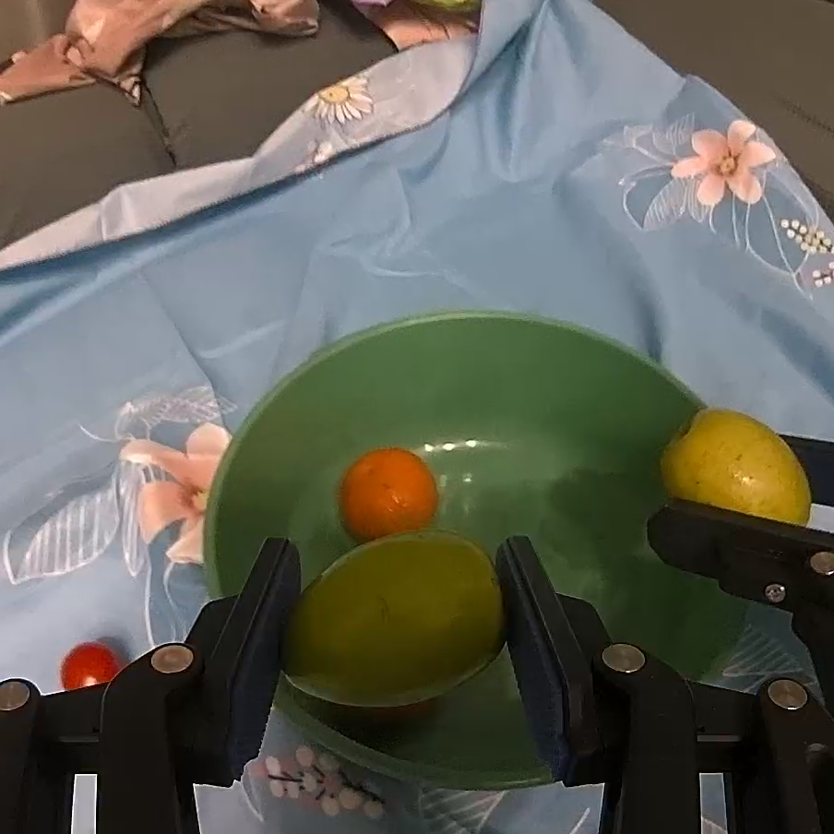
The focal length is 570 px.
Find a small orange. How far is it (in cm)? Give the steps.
Pixel: (388, 494)
Edges: (339, 503), (435, 481)
Apparent size = √((435 − 339)² + (503 − 481)²) = 98 px
Physical size ≈ 4.5 cm
Distance = focal length × physical size ÷ apparent size = 570 × 4.5 ÷ 98 = 26.2 cm
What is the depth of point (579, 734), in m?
0.066
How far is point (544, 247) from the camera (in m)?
0.466
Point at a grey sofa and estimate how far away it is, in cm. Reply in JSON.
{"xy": [822, 78], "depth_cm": 44.7}
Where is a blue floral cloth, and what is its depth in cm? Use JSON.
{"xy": [38, 346], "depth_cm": 39.9}
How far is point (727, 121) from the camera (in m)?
0.469
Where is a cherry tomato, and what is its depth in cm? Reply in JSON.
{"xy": [89, 664], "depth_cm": 20.2}
